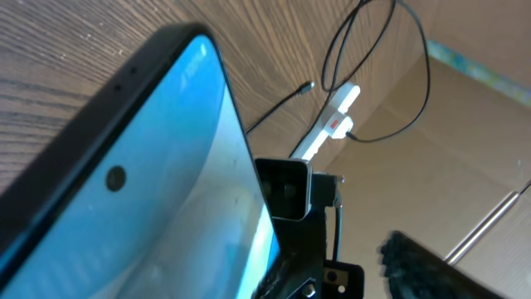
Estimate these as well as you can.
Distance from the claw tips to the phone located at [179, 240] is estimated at 43 mm.
